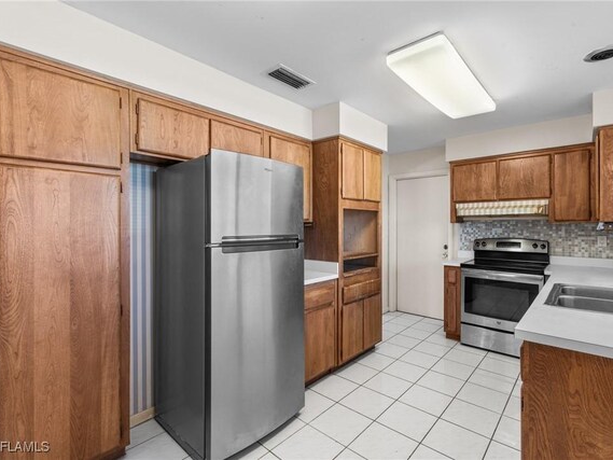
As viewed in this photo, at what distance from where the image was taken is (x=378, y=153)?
3.39 metres

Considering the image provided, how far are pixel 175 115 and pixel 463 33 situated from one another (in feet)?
6.01

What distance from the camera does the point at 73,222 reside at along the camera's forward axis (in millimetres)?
1668

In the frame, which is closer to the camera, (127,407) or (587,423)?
(587,423)

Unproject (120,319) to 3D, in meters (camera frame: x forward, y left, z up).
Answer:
(1.81, 1.06, -0.51)

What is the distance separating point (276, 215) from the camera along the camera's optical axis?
2.03m

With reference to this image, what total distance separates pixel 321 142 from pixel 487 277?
7.43ft

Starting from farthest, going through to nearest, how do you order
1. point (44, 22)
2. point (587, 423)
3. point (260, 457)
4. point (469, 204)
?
point (469, 204) → point (260, 457) → point (44, 22) → point (587, 423)

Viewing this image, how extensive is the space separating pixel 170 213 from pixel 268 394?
1.32 m

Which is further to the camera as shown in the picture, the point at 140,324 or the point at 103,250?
the point at 140,324

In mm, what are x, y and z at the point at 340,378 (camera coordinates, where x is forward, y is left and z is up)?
(2760, -315, -1332)

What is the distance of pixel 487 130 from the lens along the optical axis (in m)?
3.49

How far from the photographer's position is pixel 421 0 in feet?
4.89

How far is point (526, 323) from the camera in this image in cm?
138

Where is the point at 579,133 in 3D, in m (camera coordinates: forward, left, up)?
(2.95, -2.71, 0.96)

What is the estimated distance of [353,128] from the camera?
293 cm

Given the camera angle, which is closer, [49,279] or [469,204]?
[49,279]

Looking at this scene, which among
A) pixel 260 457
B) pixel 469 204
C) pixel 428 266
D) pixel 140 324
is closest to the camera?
pixel 260 457

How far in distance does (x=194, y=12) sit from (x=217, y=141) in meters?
0.81

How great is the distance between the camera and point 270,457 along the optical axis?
1.82 m

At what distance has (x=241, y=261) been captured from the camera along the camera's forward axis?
1.84 metres

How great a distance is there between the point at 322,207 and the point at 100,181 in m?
1.75

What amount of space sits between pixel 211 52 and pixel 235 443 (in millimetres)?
2401
